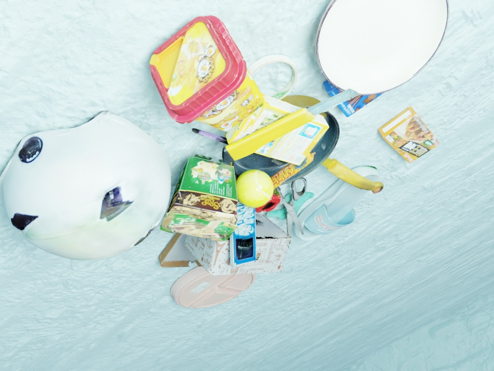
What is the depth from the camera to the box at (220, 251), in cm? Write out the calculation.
Edge pixels: (164, 247), (290, 242)
Physical size across the view ≈ 26.0 cm
Size in the image = sqrt((290 - 164)^2 + (247 - 242)^2) = 126 px
Focal length ≈ 470 px
Distance = focal length * physical size / size in the image = 470 * 26.0 / 126 = 97.0 cm
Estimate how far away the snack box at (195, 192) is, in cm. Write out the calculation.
Edge pixels: (198, 155), (198, 237)
Physical size across the view ≈ 13.8 cm
Size in the image = 237 - 155 = 82 px
Distance = focal length * physical size / size in the image = 470 * 13.8 / 82 = 79.1 cm
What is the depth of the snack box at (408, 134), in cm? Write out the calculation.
Edge pixels: (393, 117), (422, 155)
Physical size across the view ≈ 9.6 cm
Size in the image = sqrt((422 - 393)^2 + (155 - 117)^2) = 48 px
Distance = focal length * physical size / size in the image = 470 * 9.6 / 48 = 94.0 cm
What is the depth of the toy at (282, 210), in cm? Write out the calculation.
Edge pixels: (266, 216), (313, 193)
Physical size across the view ≈ 11.3 cm
Size in the image = sqrt((313 - 266)^2 + (216 - 193)^2) = 52 px
Distance = focal length * physical size / size in the image = 470 * 11.3 / 52 = 102.1 cm
